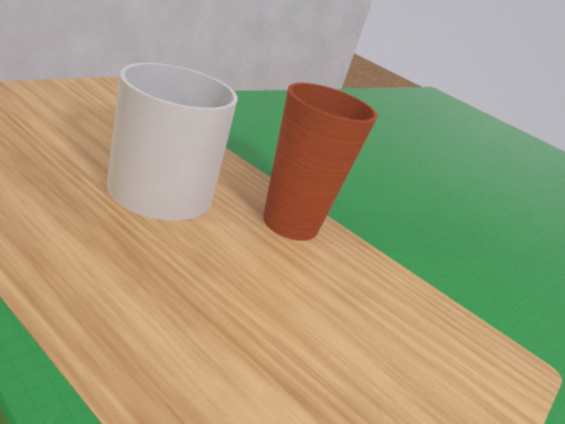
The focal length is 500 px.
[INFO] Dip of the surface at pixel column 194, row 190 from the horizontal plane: 90°
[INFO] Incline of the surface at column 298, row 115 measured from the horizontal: 85°
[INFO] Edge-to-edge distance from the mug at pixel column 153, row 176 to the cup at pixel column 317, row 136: 1.4 inches
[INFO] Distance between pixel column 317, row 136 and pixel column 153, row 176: 4.8 inches
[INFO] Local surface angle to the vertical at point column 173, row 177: 0°
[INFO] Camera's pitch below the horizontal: 29°
